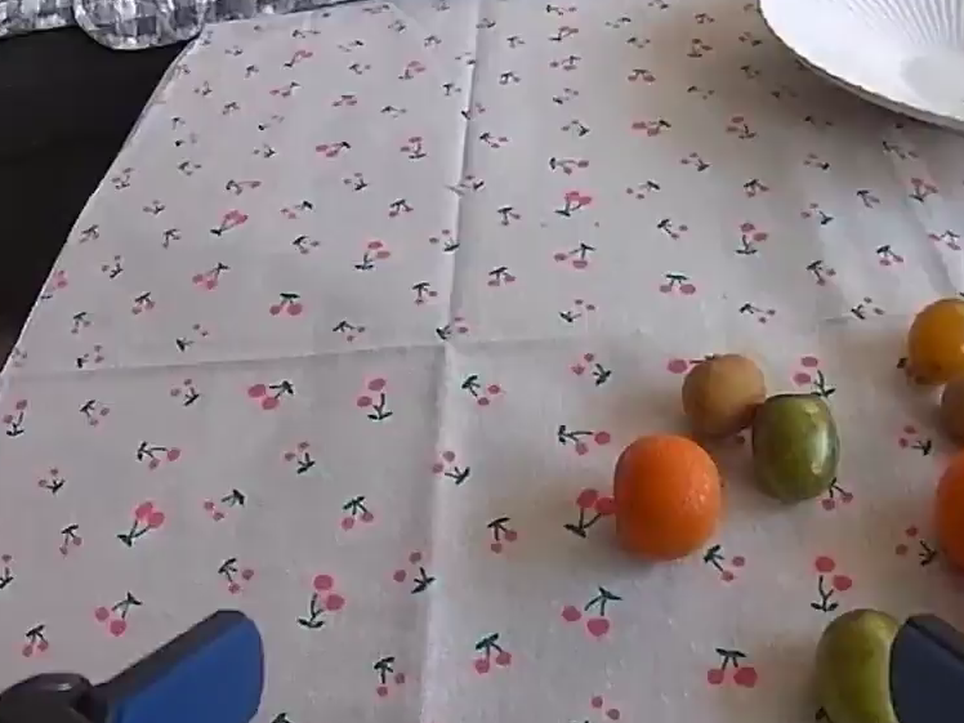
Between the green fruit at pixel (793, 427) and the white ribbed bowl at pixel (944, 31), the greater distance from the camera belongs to the white ribbed bowl.
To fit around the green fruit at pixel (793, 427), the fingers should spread 2.6 centimetres.
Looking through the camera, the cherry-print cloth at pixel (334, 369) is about 34.6 centimetres away.
